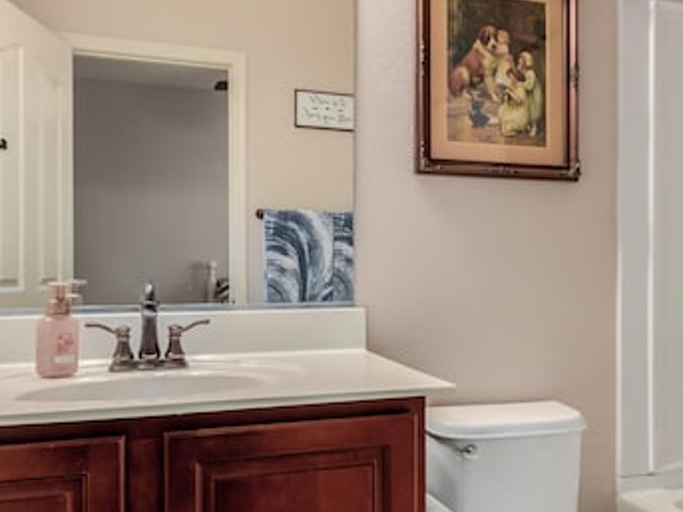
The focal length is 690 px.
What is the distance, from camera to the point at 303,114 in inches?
68.1

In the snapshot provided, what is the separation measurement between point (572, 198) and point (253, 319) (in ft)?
3.15

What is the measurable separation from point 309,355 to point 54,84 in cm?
84

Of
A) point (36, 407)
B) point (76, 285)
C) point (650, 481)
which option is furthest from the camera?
point (650, 481)

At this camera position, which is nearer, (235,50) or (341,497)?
(341,497)

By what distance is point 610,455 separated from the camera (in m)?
1.94

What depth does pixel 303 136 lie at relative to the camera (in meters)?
1.73

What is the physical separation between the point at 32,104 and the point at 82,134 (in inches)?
4.8

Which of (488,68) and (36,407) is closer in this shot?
(36,407)

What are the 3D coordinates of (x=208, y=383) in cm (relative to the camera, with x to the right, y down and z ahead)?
(-27, 26, 142)

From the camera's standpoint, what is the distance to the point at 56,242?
1614mm

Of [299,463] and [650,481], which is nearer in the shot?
[299,463]

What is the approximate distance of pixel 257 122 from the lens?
1.73 m

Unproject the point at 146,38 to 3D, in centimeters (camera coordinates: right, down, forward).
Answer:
(-44, -50, 166)

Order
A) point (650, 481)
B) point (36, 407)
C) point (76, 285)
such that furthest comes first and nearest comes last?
point (650, 481) → point (76, 285) → point (36, 407)

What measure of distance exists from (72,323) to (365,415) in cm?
64

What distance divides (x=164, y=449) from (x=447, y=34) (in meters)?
1.28

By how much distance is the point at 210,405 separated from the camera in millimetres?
1086

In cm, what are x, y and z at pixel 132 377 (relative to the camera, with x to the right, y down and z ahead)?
(-42, 25, 142)

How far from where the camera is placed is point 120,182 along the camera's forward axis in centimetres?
164

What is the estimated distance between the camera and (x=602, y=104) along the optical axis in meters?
1.95

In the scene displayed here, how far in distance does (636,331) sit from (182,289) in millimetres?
1283

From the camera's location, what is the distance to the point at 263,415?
1.12 m
